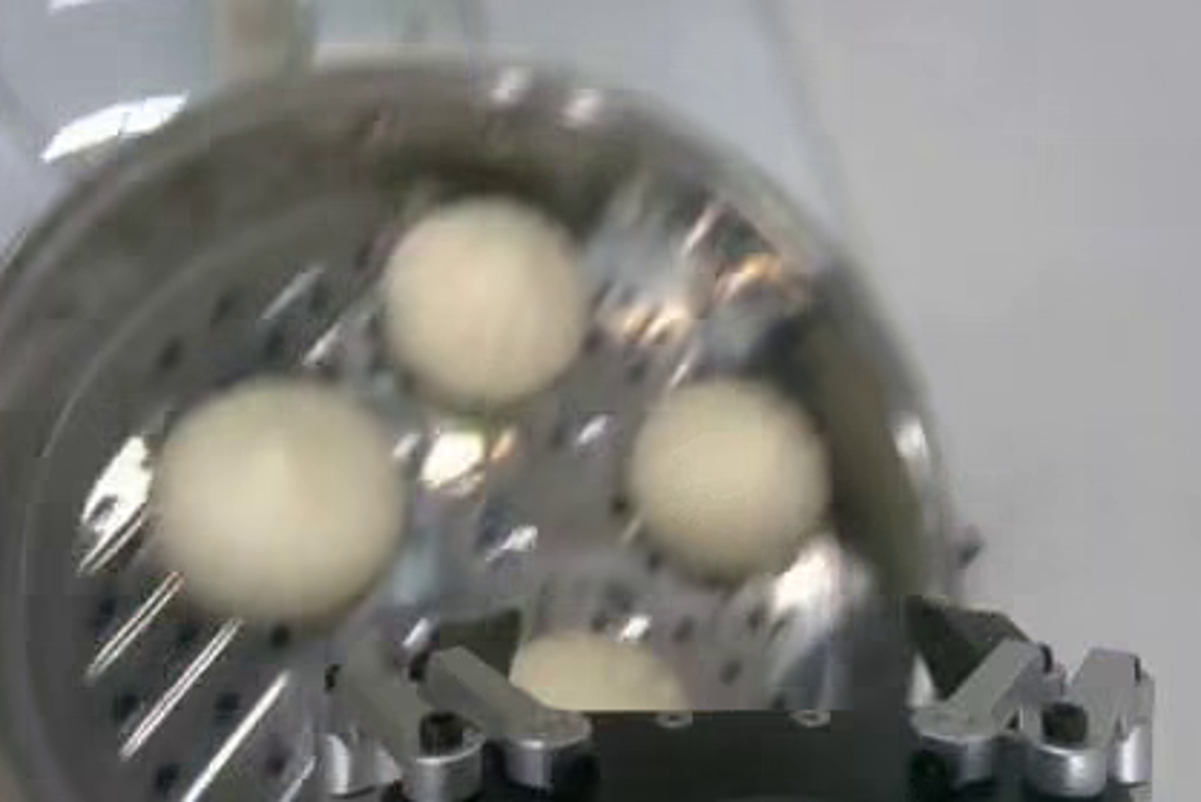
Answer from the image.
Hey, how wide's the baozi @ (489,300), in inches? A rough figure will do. About 3 inches across.
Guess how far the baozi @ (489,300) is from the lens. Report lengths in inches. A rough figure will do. Somewhere near 13 inches.
